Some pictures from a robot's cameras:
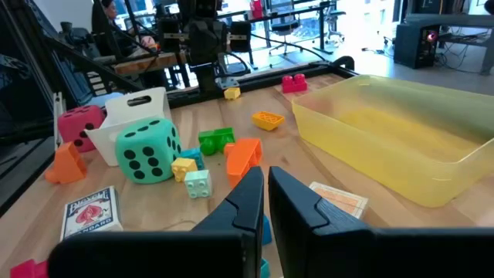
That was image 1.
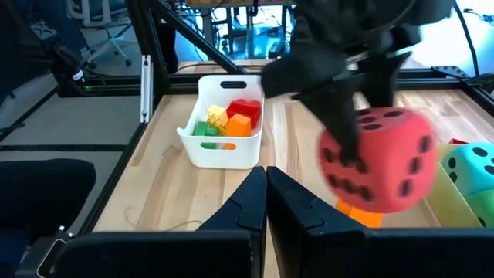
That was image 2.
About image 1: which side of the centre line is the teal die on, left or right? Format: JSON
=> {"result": "left"}
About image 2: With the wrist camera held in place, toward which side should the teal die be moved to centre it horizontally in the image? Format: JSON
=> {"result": "left"}
